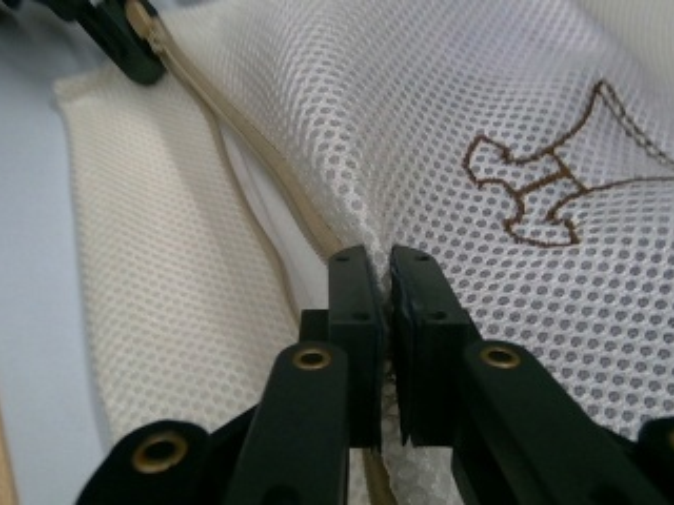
Looking through the camera, the zipper located at x=268, y=154 is about 0.170 meters away.
The depth gap between the point at x=409, y=156 and the farther point at x=70, y=207 is 0.044 meters.
Seen from the camera, the point at x=137, y=137 lies at a depth of 0.222 meters.
From the lens, the point at x=384, y=156 is about 0.154 meters away.
